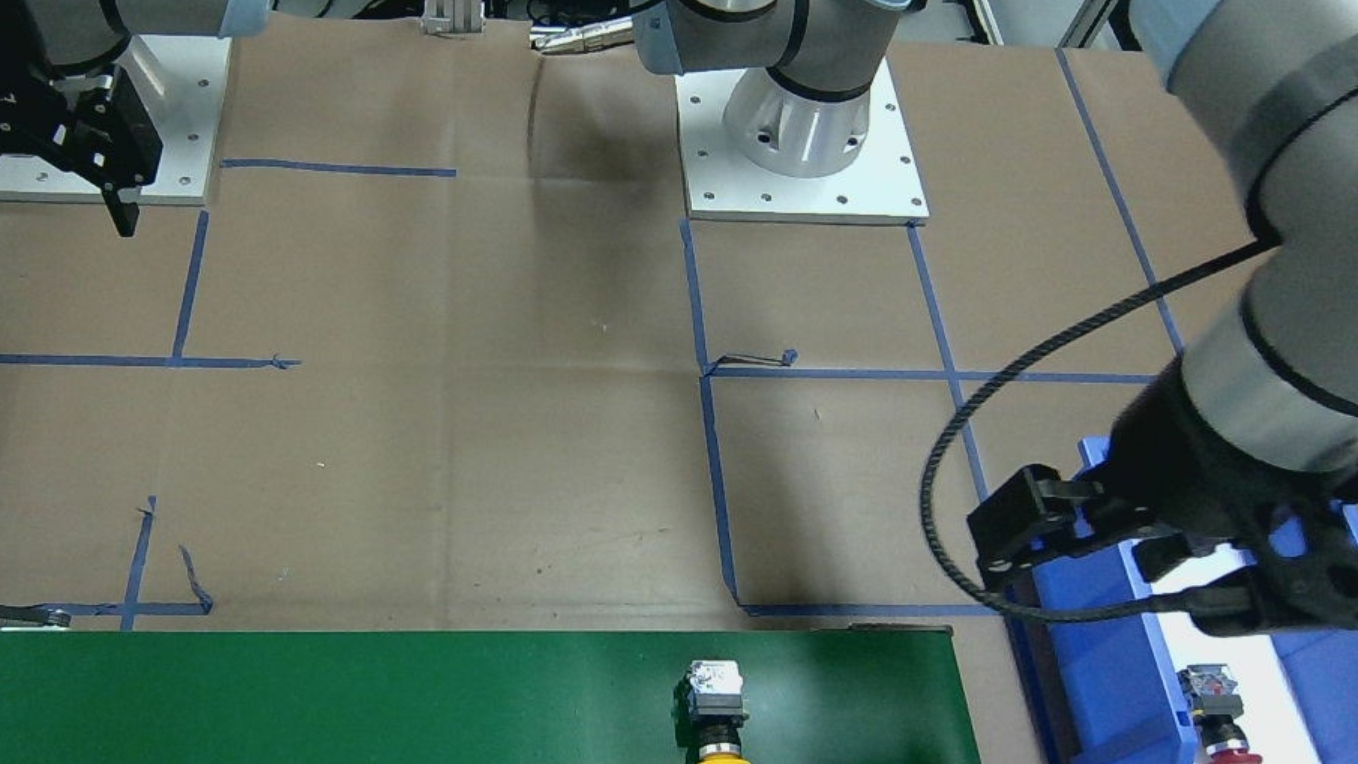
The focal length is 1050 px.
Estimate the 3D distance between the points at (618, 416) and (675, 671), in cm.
27.1
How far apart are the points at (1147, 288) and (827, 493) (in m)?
0.434
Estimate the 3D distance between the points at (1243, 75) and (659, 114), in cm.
80.5
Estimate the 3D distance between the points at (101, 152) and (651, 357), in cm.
55.4
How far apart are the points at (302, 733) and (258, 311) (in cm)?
43.2
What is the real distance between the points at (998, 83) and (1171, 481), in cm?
92.2
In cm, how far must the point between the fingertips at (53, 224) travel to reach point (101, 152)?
6.6
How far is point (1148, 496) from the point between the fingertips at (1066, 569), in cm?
12.7
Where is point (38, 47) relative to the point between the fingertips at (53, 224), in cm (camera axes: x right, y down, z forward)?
4.2, -6.0, -10.9
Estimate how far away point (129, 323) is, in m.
0.985
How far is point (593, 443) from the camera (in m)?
0.941
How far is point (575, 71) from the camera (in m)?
1.143
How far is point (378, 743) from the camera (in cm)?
73.6
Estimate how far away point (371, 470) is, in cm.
91.4
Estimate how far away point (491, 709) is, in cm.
74.8
